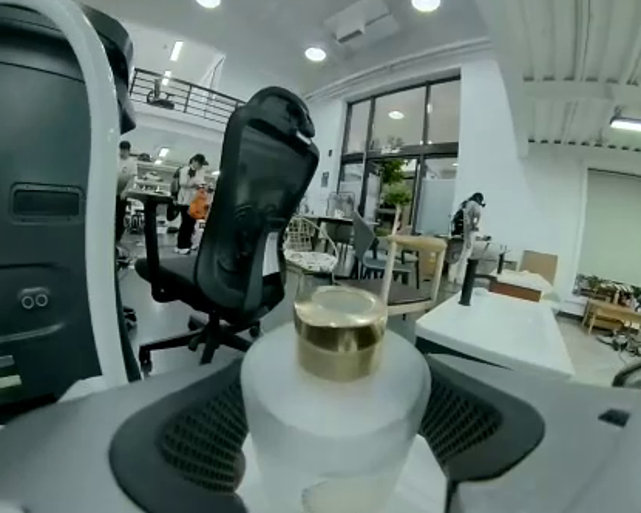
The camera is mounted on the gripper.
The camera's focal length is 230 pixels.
Q: How distant is the gold cap @ [339, 329] from the frosted white bottle @ [335, 431], in m?
A: 0.03
Q: How distant is the surface at [482, 124] from the surface at [448, 433], in m?
A: 5.24
Q: How distant is the surface at [166, 170] from the surface at [461, 141], in m?
A: 6.16
Q: How distant is the surface at [405, 87] from the surface at [218, 187], in m?
A: 6.17
Q: please estimate depth for the gold cap @ [339, 329]
Answer in m.
A: 0.06
Q: Say the depth of the surface at [482, 124]. Answer in m.
A: 3.48
Q: Please report the distance between the lens and the surface at [515, 166]. Answer in m.
A: 3.21
